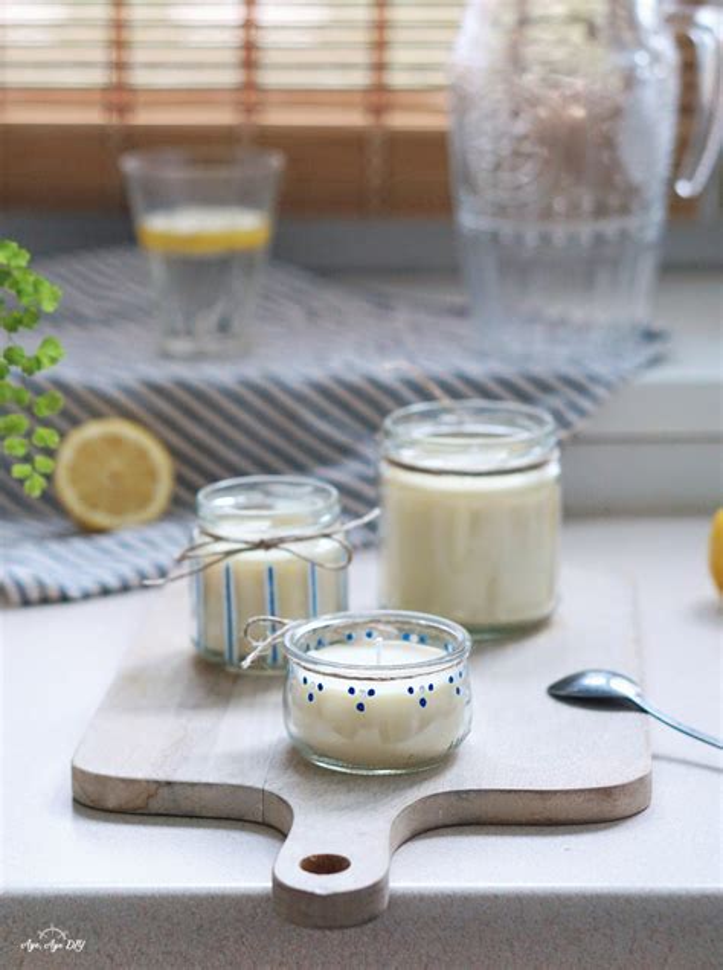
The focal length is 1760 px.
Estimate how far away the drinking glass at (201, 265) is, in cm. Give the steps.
Edge pixels: (199, 150), (199, 357)
Physical size ≈ 16.5 cm
Apparent size = 357 - 150 = 207 px
Distance = focal length · physical size / apparent size = 1760 · 16.5 / 207 = 140.3 cm
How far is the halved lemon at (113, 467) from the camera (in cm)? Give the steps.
Edge pixels: (53, 474), (174, 474)
Physical size ≈ 8.7 cm
Apparent size = 174 - 53 = 121 px
Distance = focal length · physical size / apparent size = 1760 · 8.7 / 121 = 126.5 cm
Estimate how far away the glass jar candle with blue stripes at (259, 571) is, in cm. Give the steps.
Edge pixels: (236, 477), (236, 667)
Physical size ≈ 10.7 cm
Apparent size = 667 - 477 = 190 px
Distance = focal length · physical size / apparent size = 1760 · 10.7 / 190 = 99.1 cm
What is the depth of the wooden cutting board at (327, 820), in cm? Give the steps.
Edge pixels: (72, 758), (650, 744)
Physical size ≈ 27.9 cm
Apparent size = √((650 - 72)² + (758 - 744)²) = 578 px
Distance = focal length · physical size / apparent size = 1760 · 27.9 / 578 = 85.0 cm
